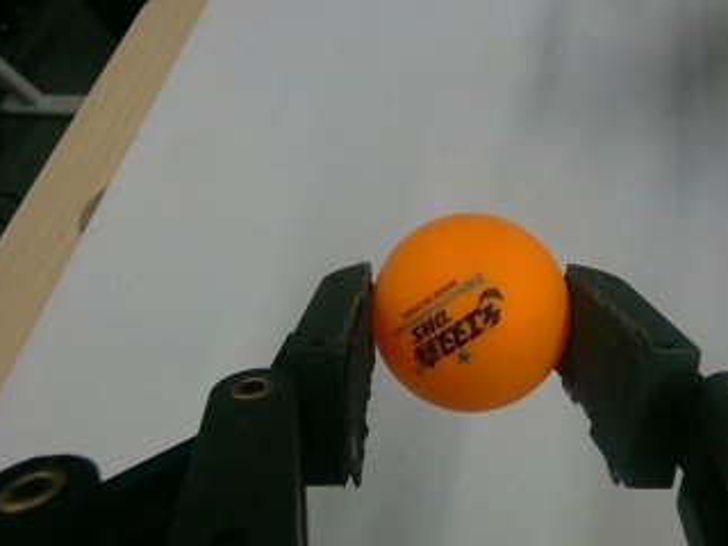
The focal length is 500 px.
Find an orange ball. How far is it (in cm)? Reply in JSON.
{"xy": [469, 301], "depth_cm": 7.7}
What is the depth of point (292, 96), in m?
0.349
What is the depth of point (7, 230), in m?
0.371
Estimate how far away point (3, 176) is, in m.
1.411
